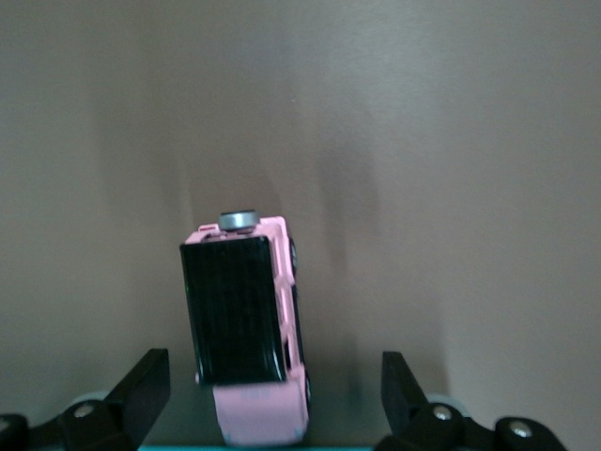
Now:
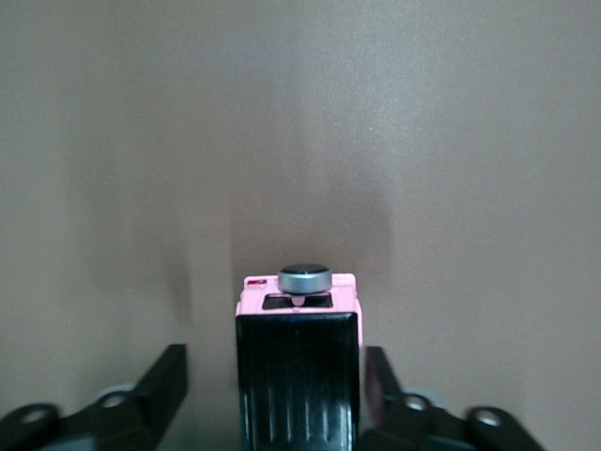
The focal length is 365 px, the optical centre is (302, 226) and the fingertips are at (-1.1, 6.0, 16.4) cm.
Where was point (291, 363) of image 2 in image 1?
[221, 277]
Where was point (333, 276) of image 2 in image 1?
[267, 218]
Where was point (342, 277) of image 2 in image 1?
[274, 221]
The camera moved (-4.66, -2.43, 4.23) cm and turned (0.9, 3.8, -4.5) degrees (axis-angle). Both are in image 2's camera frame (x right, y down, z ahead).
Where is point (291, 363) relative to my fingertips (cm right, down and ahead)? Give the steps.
Same point in image 1: (221, 277)
Lens distortion: small
Without the rotation = (221, 277) rotated by (-0.9, -3.8, 4.5) degrees = (191, 276)
Disparity in x = 191 - 291 = -100 px
Pixels from centre = 191 - 302 = -111 px
Depth = (focal length * move right - pixels from centre * move ahead) / disparity = (365 * (-4.66) - (-111) * 4.23) / (-100) = (-1700.9 - (-469.53)) / (-100) = -1231.37 / (-100) = 12.3 cm
Right of the camera = (x - centre x) * depth / focal length = (291 - 302) * 12.3 / 365 = -0.4 cm
Down from the camera = (y - centre y) * depth / focal length = (363 - 226) * 12.3 / 365 = 4.6 cm
From the fingertips = (right, down, depth) - fingertips = (-0.4, 4.6, 12.3) - (-1.1, 6.0, 16.4) = (0.7, -1.4, -4.1) cm
Between the fingers? maybe
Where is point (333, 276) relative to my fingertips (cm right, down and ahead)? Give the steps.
Same point in image 1: (267, 218)
Lens distortion: small
Without the rotation = (267, 218) rotated by (-0.9, -3.8, 4.5) degrees = (243, 220)
Disparity in x = 243 - 333 = -90 px
Pixels from centre = 243 - 302 = -59 px
Depth = (focal length * move right - pixels from centre * move ahead) / disparity = (365 * (-4.66) - (-59) * 4.23) / (-90) = (-1700.9 - (-249.57)) / (-90) = -1451.33 / (-90) = 16.1 cm
Right of the camera = (x - centre x) * depth / focal length = (333 - 302) * 16.1 / 365 = 1.4 cm
Down from the camera = (y - centre y) * depth / focal length = (276 - 226) * 16.1 / 365 = 2.2 cm
From the fingertips = (right, down, depth) - fingertips = (1.4, 2.2, 16.1) - (-1.1, 6.0, 16.4) = (2.5, -3.8, -0.3) cm
Between the fingers? no
